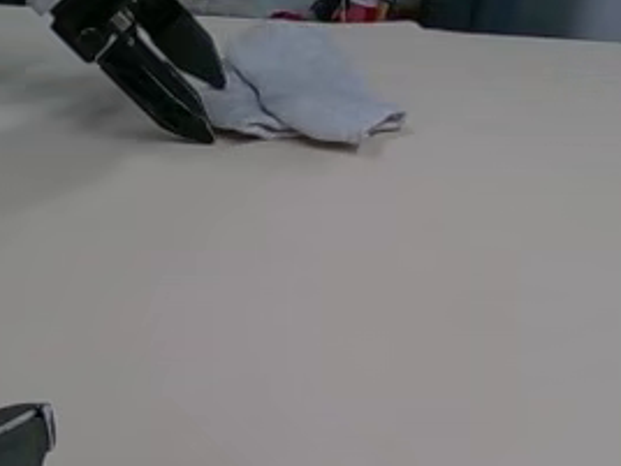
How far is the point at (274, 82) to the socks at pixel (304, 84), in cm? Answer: 1.9cm
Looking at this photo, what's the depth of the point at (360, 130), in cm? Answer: 52.2cm
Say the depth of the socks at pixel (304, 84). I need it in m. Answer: 0.583m
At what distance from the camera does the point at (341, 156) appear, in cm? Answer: 49.8cm
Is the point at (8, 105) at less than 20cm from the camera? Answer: no
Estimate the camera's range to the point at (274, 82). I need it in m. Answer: 0.582m
